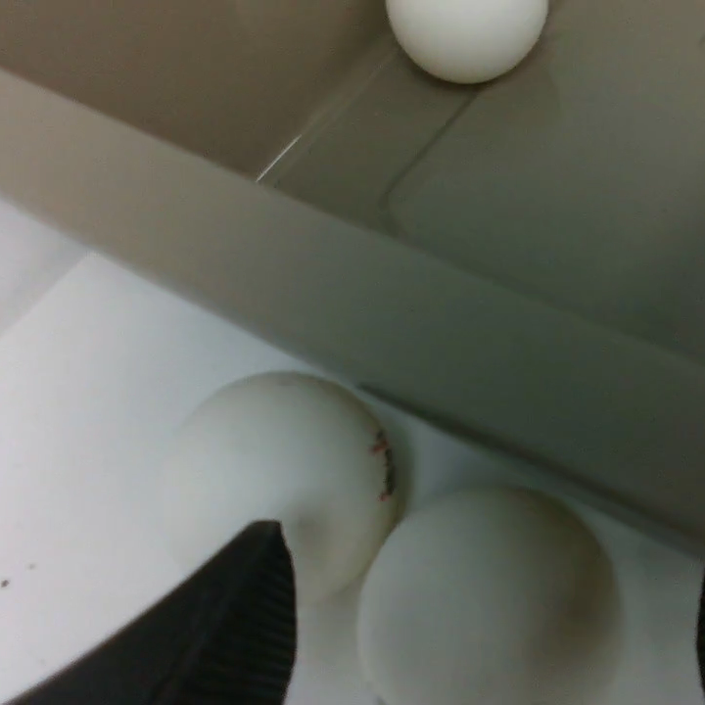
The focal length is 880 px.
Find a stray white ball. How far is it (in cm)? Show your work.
Location: (465, 37)
Edge pixels: (399, 41), (536, 41)
Apparent size = 536 − 399 = 137 px
Actual size ≈ 3.4 cm
Distance = focal length × actual size ÷ apparent size = 880 × 3.4 ÷ 137 = 21.8 cm
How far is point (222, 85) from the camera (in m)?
0.205
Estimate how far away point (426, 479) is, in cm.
17.1
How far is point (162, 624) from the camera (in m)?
0.088
